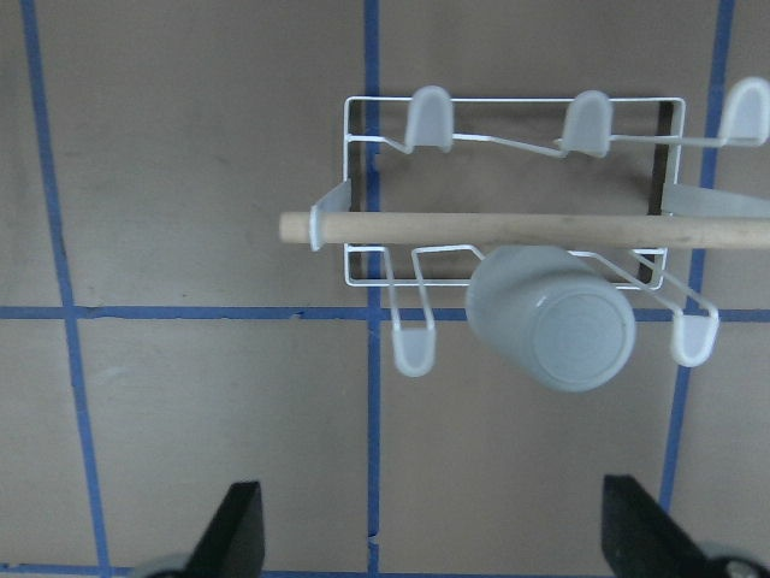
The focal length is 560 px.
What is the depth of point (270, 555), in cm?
48.4
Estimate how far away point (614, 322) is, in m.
0.263
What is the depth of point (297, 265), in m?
0.422
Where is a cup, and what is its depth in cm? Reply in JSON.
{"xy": [538, 306], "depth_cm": 26.2}
